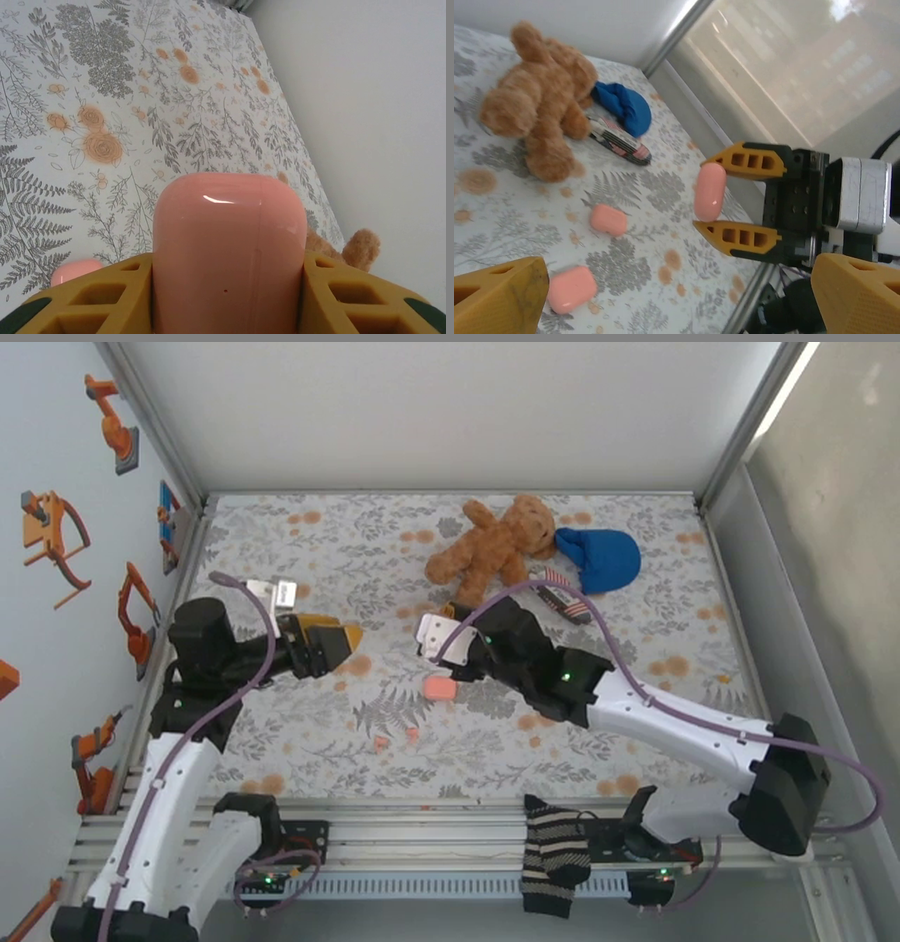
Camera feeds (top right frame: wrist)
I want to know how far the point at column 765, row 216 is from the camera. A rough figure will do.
10 inches
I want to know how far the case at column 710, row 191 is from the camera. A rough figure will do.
8 inches
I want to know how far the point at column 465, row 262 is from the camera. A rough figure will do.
11 inches
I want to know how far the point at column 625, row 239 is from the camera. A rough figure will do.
18 inches
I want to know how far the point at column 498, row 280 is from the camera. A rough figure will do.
3 inches
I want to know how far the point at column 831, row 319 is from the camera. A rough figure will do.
3 inches
